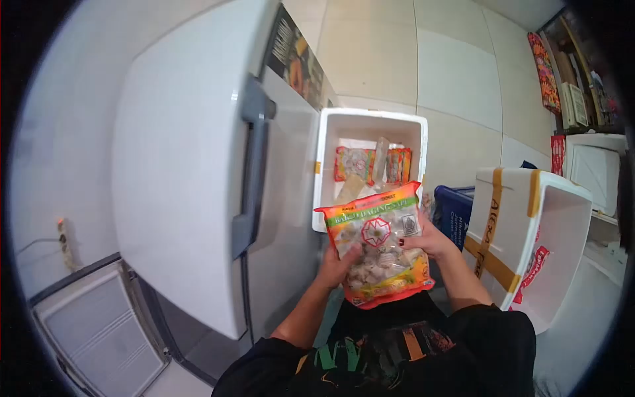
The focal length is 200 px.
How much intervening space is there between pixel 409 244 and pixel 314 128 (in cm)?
61.4

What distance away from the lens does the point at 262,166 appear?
12.88 inches

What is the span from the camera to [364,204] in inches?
13.13

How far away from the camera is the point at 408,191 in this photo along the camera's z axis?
0.319 metres

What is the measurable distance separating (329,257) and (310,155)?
52.3 cm

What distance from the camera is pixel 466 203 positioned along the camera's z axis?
69.4 cm

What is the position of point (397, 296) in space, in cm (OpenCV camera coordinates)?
(14.3, 17.9, 33.7)

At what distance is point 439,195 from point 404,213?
0.824 meters

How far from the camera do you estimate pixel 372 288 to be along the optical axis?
0.344 m

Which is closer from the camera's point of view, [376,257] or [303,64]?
[376,257]

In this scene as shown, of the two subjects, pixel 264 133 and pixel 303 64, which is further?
pixel 303 64

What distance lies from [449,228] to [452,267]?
2.114 feet

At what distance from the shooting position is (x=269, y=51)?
1.073ft

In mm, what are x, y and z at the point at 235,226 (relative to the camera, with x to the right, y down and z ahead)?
(-155, 43, 341)

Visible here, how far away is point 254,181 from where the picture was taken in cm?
32.2

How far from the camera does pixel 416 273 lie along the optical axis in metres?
0.321

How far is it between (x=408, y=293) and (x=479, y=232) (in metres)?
0.362

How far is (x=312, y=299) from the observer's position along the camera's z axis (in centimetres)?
34.2

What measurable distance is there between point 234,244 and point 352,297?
0.243m

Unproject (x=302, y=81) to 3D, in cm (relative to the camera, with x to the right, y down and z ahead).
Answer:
(-5.6, -35.7, 52.6)
